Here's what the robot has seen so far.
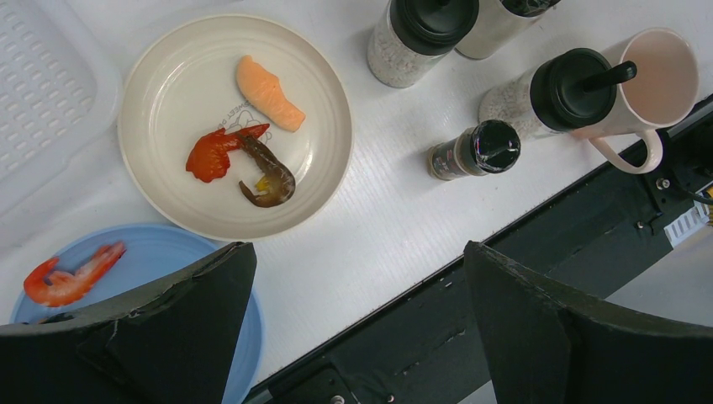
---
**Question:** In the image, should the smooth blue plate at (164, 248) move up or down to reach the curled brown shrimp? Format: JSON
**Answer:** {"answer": "up"}

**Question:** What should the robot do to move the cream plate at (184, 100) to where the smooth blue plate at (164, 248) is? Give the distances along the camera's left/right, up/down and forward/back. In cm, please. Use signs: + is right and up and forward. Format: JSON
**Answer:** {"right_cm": -1.8, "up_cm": -13.3, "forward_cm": -0.1}

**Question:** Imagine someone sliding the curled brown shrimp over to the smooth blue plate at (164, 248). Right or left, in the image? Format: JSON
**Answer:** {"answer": "left"}

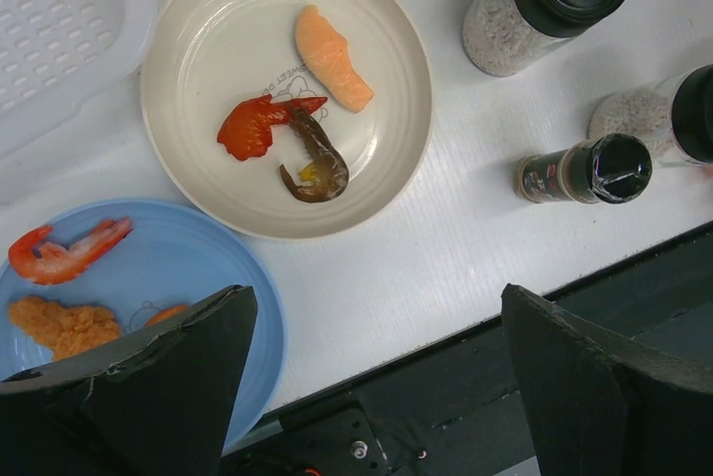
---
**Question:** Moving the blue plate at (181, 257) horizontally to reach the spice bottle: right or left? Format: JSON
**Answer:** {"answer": "right"}

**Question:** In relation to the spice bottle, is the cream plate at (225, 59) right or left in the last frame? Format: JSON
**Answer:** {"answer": "left"}

